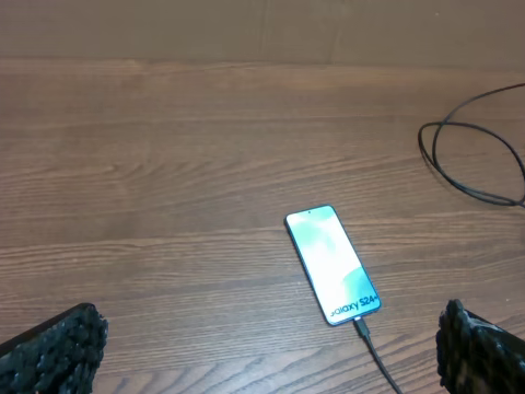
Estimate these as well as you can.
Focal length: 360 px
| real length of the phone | 15.6 cm |
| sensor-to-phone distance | 45.6 cm |
